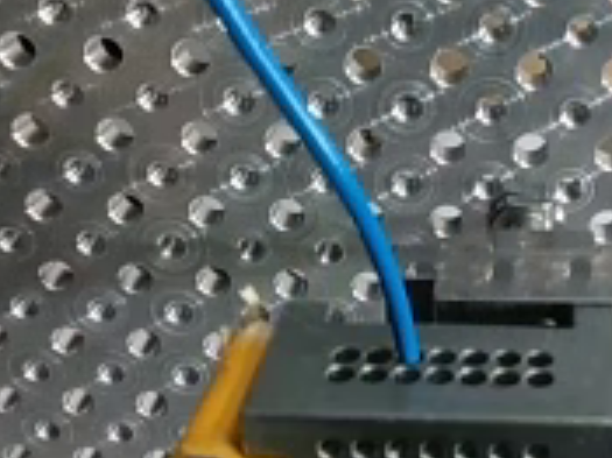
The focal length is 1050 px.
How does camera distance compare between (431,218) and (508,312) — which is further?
(431,218)

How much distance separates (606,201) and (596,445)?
15.6 cm

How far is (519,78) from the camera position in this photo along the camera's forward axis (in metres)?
0.24

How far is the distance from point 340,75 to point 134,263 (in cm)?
7.7

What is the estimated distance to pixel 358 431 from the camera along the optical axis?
4.40 inches

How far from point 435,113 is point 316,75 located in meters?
0.03

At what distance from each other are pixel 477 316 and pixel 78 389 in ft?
0.66

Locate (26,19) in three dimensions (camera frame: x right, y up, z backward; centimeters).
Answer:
(-6.3, 4.8, -25.7)

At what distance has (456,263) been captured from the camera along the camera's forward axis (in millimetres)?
131

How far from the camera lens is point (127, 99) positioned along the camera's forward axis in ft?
0.86

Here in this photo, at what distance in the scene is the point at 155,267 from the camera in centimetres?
28.3

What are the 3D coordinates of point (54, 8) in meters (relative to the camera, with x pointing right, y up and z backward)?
(-0.057, 0.051, -0.254)

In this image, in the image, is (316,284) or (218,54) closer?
(218,54)

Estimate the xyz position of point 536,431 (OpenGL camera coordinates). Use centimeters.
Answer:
(2.4, -2.1, -10.7)

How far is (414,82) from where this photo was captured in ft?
0.81

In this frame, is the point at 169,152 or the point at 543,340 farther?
the point at 169,152

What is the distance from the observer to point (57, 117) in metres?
0.27

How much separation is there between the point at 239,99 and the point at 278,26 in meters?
0.02

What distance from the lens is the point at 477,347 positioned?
0.391 feet

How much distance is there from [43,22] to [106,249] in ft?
0.20

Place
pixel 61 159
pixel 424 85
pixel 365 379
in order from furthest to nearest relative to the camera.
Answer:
pixel 61 159 > pixel 424 85 > pixel 365 379

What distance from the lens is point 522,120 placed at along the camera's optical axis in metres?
0.25

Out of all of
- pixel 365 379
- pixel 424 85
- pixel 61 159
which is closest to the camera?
pixel 365 379
